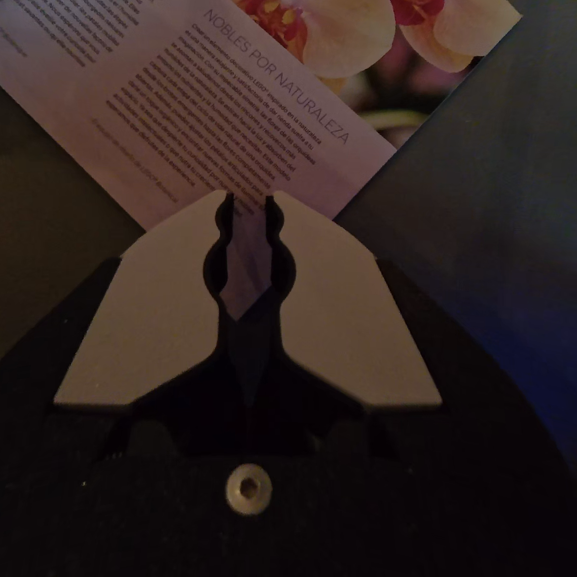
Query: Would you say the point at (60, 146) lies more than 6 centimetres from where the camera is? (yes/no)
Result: yes
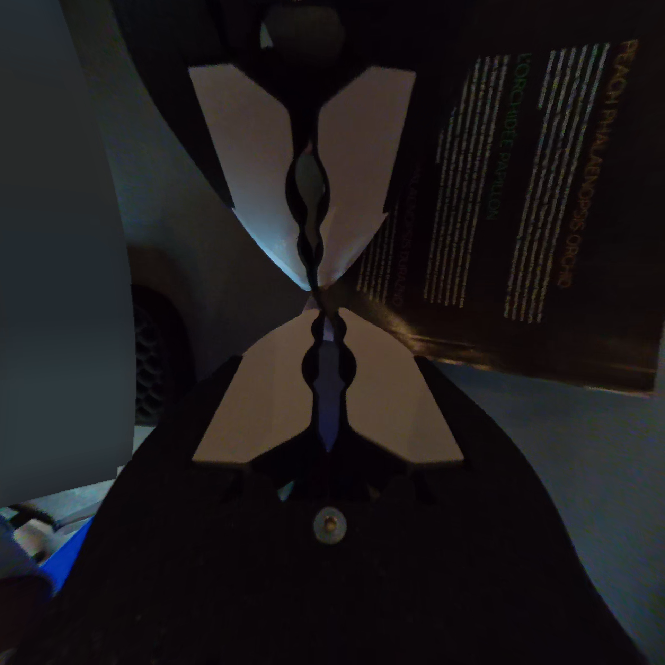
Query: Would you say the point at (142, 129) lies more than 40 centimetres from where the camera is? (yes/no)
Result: no
